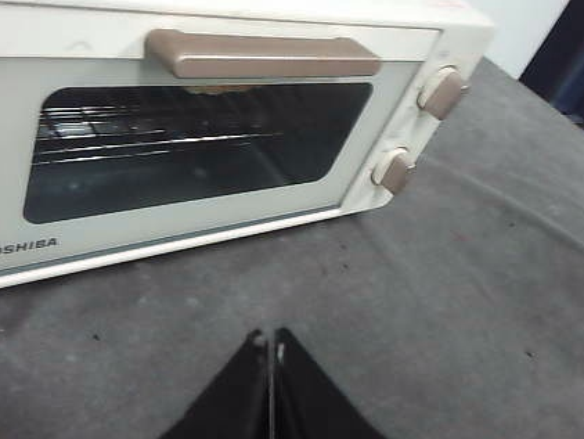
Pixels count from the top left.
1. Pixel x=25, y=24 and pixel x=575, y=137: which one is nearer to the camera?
pixel x=25, y=24
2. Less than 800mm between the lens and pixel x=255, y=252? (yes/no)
yes
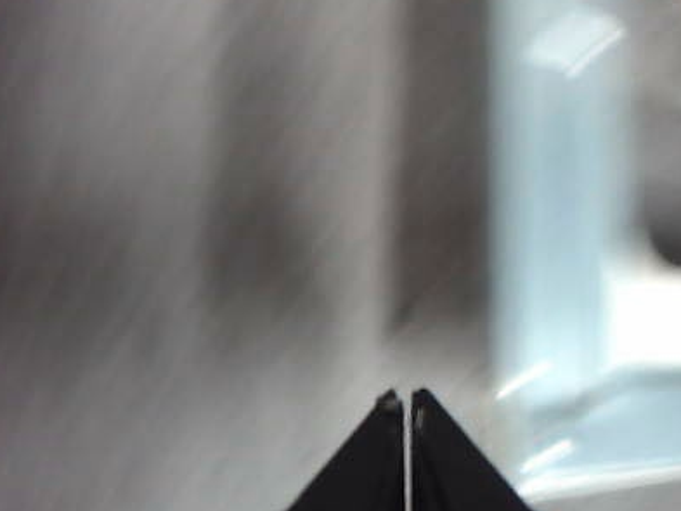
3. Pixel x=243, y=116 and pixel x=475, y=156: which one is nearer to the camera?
pixel x=243, y=116
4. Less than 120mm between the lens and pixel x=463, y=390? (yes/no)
no
